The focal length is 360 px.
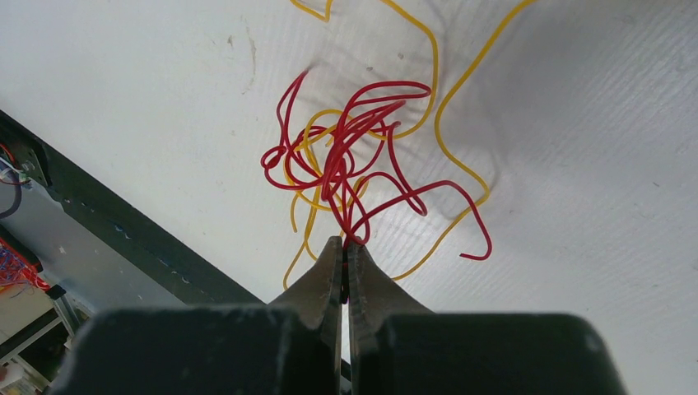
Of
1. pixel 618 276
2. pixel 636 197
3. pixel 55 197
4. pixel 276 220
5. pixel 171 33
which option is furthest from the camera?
pixel 55 197

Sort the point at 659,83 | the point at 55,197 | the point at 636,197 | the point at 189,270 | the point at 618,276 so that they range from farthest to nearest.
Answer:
the point at 55,197 > the point at 189,270 > the point at 618,276 > the point at 636,197 > the point at 659,83

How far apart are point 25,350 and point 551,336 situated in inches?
125.25

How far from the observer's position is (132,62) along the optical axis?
249mm

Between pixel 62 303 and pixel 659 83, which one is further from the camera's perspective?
pixel 62 303

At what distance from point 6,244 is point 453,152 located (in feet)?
2.915

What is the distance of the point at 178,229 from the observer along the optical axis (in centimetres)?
35.1

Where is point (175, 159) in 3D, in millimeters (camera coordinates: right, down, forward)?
(-141, -34, 287)

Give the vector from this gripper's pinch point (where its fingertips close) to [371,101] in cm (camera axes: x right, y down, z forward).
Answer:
(1.2, -6.7, 2.9)

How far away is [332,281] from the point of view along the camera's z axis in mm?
93

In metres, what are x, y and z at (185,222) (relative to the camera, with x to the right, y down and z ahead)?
(-0.156, 0.021, 0.337)

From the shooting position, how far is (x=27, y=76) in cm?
32.8

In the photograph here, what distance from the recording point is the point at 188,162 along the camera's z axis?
28.2 centimetres

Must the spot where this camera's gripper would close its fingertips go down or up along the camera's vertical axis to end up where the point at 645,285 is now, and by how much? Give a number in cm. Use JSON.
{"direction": "down", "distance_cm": 2.2}

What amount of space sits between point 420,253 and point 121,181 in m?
0.307

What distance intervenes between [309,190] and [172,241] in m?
0.218

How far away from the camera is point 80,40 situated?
0.863ft

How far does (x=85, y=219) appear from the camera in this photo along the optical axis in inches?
18.14

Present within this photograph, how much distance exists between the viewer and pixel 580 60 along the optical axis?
131 mm

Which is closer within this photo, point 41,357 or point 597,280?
point 597,280

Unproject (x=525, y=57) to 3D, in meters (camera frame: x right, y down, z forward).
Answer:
(0.069, -0.056, 0.139)

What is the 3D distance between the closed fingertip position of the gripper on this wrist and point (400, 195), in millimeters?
64

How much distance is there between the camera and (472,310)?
22.5 centimetres

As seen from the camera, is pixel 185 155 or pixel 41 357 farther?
pixel 41 357

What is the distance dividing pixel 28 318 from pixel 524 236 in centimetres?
304.8

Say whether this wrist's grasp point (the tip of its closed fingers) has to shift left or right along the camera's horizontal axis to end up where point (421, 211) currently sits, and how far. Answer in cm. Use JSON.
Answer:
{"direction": "right", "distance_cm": 4.2}

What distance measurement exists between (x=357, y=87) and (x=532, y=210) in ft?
0.344
